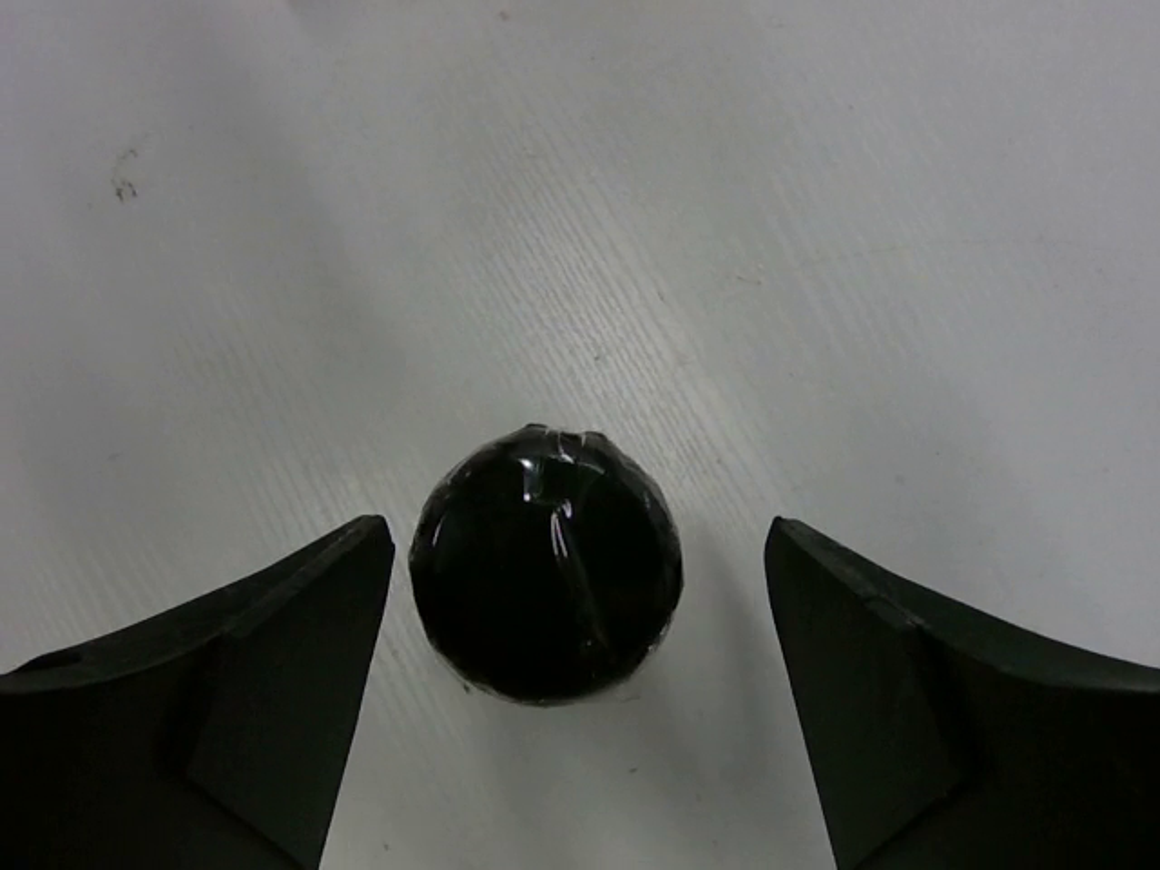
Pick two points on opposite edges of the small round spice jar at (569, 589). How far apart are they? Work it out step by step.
Real size ≈ 3.9 cm
Edge pixels: (452, 472), (642, 662)
Size in pixels = sqrt((642 - 452)^2 + (662 - 472)^2) = 269 px
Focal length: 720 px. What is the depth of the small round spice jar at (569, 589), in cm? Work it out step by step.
Depth = focal length * real size / size in pixels = 720 * 3.9 / 269 = 10.4 cm
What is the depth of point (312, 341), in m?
0.213
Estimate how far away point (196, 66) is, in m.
0.222
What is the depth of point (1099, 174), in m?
0.213
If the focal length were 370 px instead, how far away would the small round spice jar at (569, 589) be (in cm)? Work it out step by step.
Depth = focal length * real size / size in pixels = 370 * 3.9 / 269 = 5.4 cm
